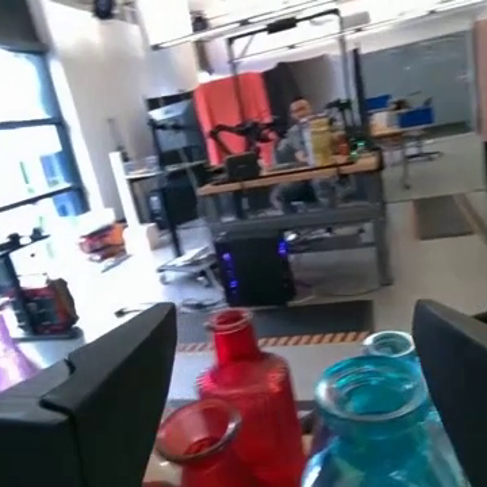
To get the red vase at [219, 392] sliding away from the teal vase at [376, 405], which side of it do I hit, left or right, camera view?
right
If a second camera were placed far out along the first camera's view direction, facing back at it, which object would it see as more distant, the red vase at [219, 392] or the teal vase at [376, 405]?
the teal vase
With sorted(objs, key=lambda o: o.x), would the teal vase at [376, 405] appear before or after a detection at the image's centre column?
after
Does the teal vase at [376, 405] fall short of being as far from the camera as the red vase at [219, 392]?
yes
